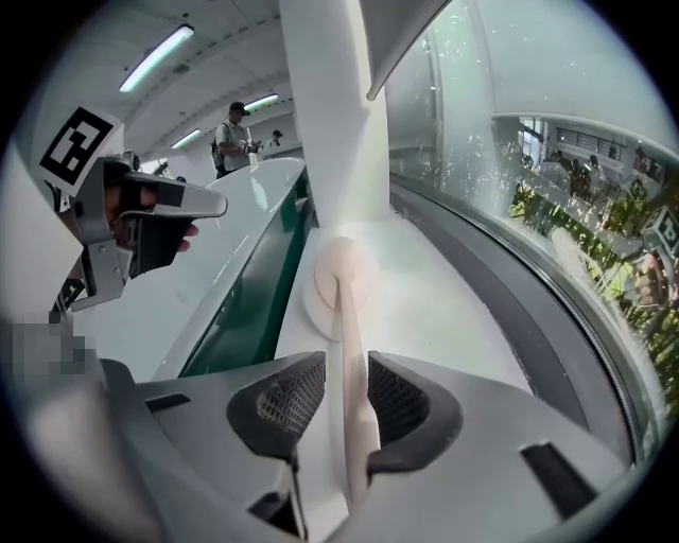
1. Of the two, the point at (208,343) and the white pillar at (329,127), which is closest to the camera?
The point at (208,343)
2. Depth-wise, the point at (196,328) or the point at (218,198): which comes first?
The point at (196,328)
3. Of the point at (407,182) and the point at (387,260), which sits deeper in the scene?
The point at (407,182)
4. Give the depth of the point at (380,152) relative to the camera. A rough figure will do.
About 32cm
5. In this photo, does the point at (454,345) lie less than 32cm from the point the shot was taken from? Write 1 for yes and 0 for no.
1
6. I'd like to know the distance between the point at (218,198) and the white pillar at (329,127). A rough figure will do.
About 32cm
